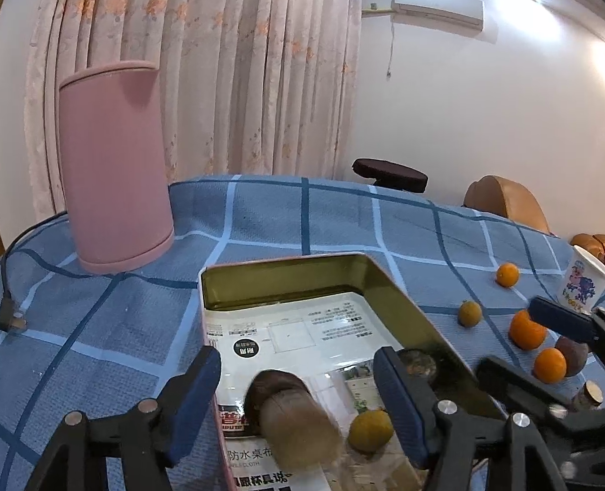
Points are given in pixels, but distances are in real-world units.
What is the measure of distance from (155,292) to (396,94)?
2646mm

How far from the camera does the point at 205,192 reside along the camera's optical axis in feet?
1.238

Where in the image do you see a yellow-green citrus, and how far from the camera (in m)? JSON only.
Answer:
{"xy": [370, 430], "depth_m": 0.123}

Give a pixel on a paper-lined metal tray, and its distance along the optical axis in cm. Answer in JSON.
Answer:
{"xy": [380, 292], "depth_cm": 23.2}

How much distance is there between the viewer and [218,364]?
0.348 ft

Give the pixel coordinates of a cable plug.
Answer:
(12,322)

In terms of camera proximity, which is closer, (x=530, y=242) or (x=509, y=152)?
(x=530, y=242)

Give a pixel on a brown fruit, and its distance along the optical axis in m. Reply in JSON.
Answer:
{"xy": [288, 412], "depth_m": 0.112}

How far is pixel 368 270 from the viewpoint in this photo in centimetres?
24.6

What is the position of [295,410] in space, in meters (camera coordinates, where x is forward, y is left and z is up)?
(0.112, 0.003, -0.077)

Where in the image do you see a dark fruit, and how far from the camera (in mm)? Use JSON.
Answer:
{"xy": [418, 362], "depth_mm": 159}

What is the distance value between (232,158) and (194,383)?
1398 millimetres

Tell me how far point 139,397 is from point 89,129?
24.3cm

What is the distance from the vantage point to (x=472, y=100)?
188.3 centimetres

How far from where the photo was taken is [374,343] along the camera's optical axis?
0.211m

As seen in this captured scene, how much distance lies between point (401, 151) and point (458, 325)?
8.135 feet

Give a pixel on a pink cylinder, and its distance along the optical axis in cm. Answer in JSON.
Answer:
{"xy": [117, 172], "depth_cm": 22.7}

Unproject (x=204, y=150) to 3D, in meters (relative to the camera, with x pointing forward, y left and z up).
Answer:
(1.128, 0.428, 0.432)

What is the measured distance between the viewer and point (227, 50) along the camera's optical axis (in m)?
1.001

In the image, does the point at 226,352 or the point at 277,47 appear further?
the point at 277,47

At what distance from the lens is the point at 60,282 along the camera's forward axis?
0.222 metres

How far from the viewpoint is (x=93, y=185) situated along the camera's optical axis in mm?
218

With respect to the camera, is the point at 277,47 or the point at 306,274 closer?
the point at 306,274
